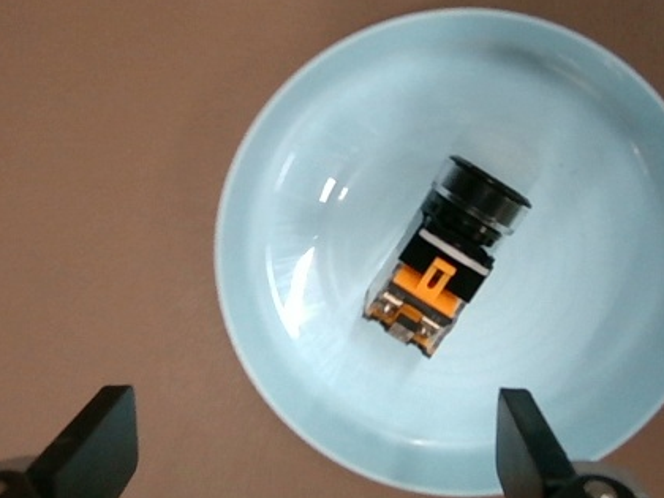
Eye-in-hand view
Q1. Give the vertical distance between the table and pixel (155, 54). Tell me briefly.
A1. It's 0.0 cm up.

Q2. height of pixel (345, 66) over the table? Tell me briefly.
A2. It's 1.5 cm up.

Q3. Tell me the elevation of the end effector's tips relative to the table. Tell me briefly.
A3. The tips are 8.9 cm up.

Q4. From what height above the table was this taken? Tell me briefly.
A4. It's 24.4 cm up.

